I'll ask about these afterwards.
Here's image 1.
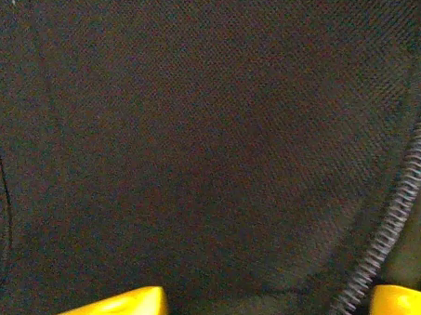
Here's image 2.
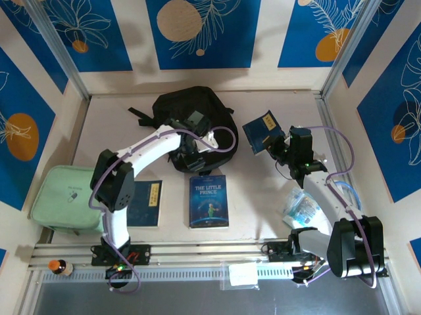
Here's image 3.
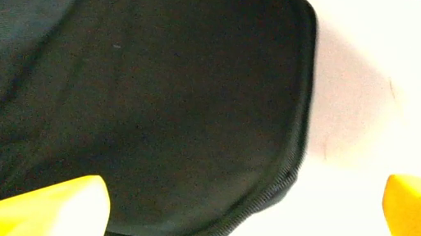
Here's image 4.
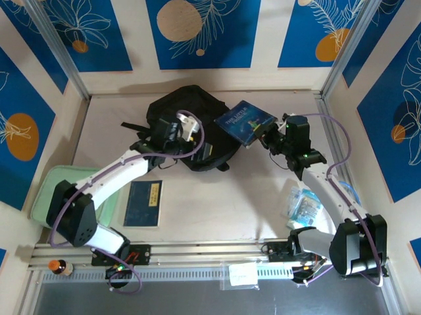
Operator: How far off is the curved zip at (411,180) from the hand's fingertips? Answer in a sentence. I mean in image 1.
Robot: The curved zip at (411,180) is located 1.9 inches from the end effector's fingertips.
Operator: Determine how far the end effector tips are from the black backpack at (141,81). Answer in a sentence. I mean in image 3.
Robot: The gap between the jaw tips and the black backpack at (141,81) is about 6.6 inches.
